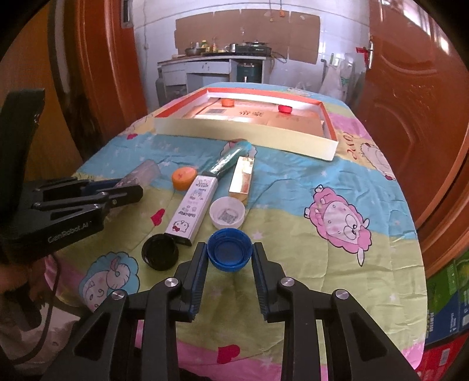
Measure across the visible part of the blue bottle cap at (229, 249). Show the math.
Real size ≈ 3.1 cm
Opposite edges: (229, 227), (229, 272)
Size in pixels = 272 - 227 = 45 px
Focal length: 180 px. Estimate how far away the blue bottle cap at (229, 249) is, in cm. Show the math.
Depth = focal length * real size / size in pixels = 180 * 3.1 / 45 = 12.4 cm
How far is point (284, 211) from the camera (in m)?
0.17
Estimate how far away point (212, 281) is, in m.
0.12
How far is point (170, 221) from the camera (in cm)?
15.3
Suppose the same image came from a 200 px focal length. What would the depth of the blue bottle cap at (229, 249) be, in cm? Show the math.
Depth = focal length * real size / size in pixels = 200 * 3.1 / 45 = 13.8 cm
